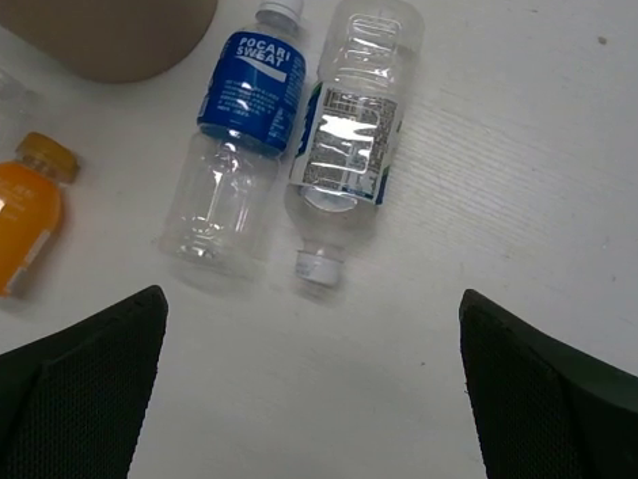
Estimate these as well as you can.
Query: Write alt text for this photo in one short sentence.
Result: Plastic bottles lie on a pale surface in front of an open black gripper.
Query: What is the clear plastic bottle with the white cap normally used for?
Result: Holding drinks
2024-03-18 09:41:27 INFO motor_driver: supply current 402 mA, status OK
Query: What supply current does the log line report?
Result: 402 mA
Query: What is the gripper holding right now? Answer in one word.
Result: Nothing
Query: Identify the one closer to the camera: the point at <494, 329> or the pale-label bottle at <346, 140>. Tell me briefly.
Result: The point at <494, 329>.
